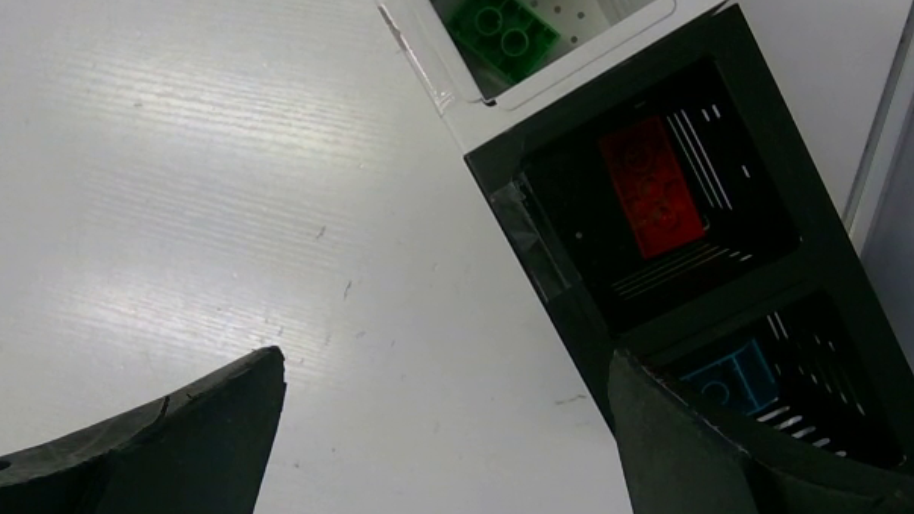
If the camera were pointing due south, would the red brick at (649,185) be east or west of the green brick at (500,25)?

west

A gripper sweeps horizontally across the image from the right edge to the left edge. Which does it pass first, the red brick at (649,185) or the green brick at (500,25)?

the red brick

